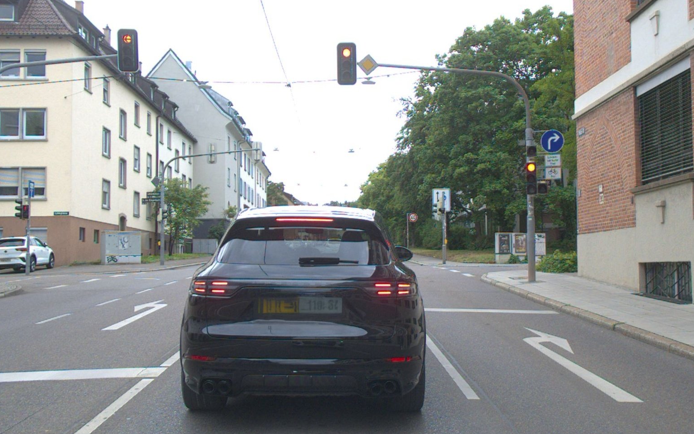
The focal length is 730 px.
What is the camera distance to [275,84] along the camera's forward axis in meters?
28.0

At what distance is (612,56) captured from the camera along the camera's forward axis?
1745 cm

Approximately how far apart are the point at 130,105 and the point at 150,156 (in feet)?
18.5

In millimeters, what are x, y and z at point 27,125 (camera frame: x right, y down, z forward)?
(-16276, -4432, 37493)

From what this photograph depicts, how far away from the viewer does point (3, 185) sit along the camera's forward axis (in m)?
37.1

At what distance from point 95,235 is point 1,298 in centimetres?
2354

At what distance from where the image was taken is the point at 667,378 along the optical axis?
25.2ft

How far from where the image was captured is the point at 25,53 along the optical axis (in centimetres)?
3753

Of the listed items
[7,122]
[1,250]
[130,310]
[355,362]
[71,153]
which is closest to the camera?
[355,362]

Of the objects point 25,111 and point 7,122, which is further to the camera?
point 7,122

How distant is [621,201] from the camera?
1692cm

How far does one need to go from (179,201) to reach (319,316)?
49153mm

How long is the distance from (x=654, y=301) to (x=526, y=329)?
163 inches

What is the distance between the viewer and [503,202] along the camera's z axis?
41073mm

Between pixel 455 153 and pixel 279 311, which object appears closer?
pixel 279 311

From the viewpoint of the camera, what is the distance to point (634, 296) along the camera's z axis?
49.3 feet

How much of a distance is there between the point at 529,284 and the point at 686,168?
18.0 ft

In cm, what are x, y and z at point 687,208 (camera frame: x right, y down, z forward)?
(644, -15, 1369)

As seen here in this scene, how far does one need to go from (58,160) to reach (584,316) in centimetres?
3110

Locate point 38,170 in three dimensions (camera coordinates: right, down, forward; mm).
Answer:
(-15632, -2242, 37205)

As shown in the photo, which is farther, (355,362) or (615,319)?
(615,319)

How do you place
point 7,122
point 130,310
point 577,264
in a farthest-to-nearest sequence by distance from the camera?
point 7,122, point 577,264, point 130,310

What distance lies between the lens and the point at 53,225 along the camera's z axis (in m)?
37.0
